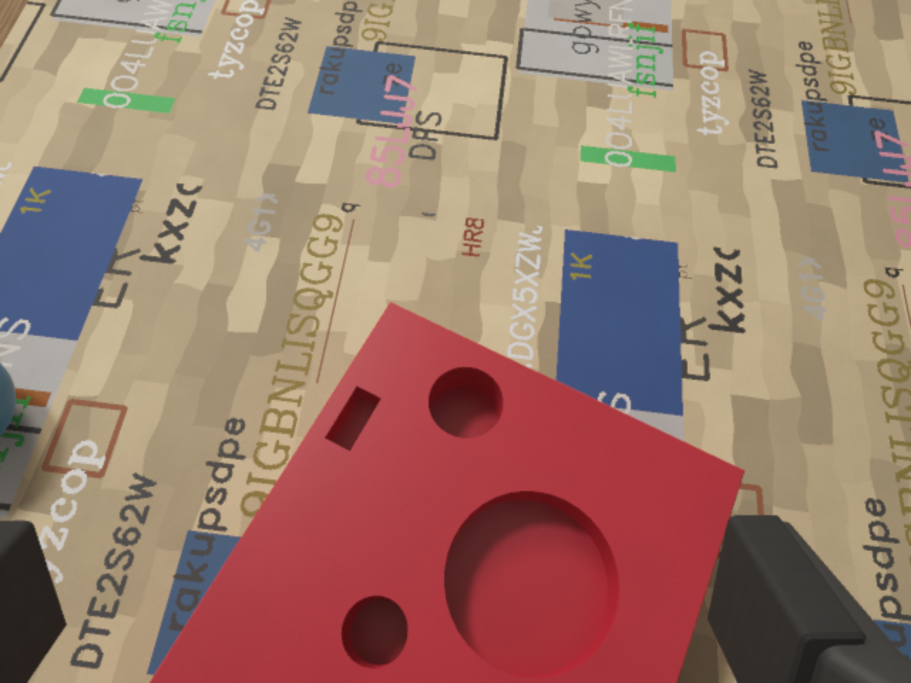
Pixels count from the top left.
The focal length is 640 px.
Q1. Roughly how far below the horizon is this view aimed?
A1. 65 deg

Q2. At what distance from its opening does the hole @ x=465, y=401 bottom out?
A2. 1.9 centimetres

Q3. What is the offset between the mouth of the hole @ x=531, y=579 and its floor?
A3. 1.4 centimetres

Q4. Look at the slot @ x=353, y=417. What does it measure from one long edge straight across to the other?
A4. 0.9 centimetres

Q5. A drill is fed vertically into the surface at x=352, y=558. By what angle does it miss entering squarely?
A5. 0 deg

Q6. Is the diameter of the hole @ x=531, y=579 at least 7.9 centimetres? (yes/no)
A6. no

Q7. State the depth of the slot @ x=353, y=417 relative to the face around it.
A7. 1.0 centimetres

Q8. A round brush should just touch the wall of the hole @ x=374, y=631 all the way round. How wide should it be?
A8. 1.8 centimetres

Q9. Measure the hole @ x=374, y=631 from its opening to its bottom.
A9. 2.1 centimetres

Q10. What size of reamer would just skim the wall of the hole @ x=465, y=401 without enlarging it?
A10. 2.4 centimetres

